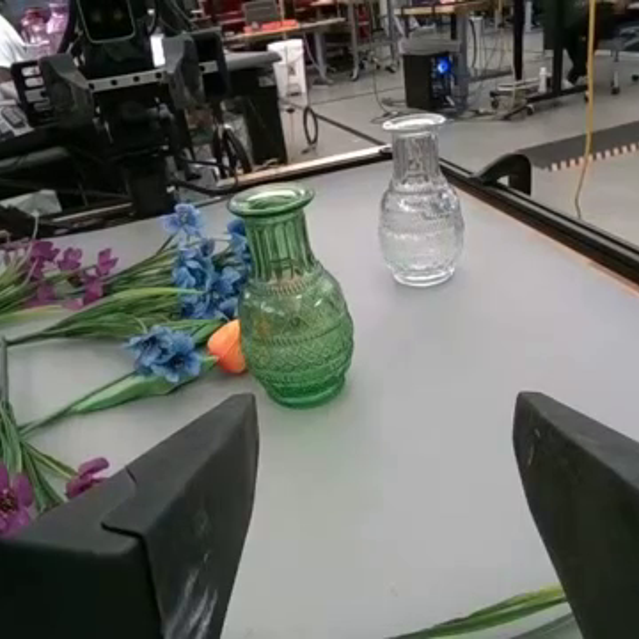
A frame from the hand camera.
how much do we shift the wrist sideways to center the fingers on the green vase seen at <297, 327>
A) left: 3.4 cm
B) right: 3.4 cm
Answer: A)
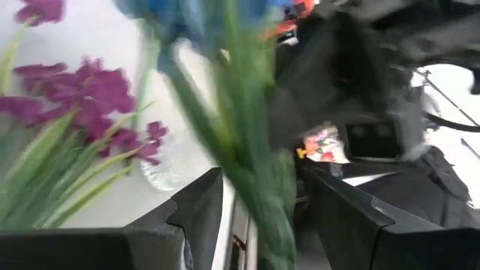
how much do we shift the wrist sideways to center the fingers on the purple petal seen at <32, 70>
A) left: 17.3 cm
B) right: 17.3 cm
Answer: A)
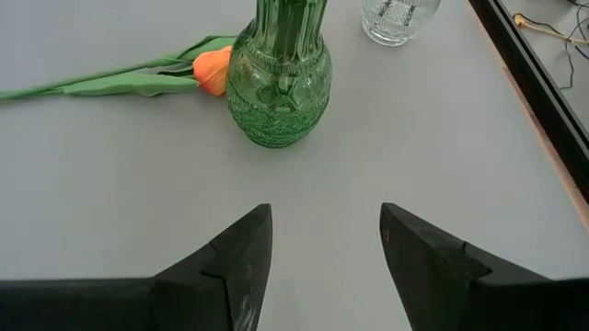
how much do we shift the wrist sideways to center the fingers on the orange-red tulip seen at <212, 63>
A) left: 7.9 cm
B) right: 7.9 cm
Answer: A)
